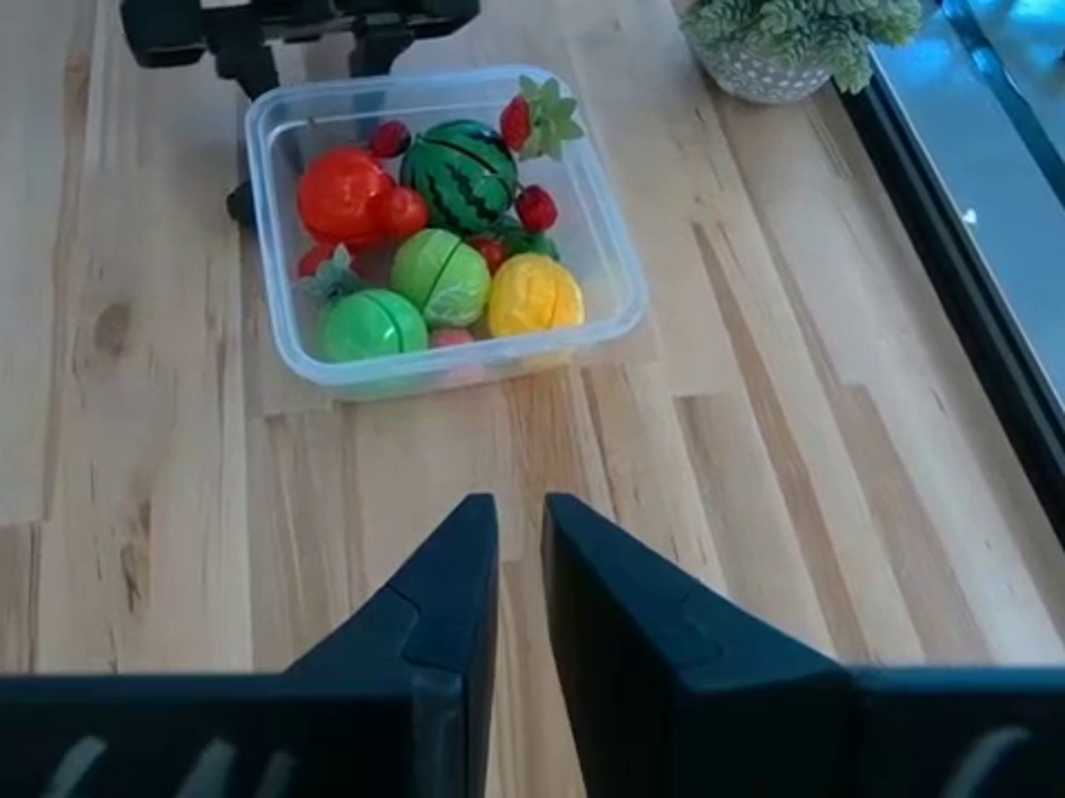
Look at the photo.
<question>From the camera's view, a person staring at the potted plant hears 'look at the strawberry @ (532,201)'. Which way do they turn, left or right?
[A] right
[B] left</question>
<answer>B</answer>
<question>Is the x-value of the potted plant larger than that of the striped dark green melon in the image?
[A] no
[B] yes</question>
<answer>B</answer>
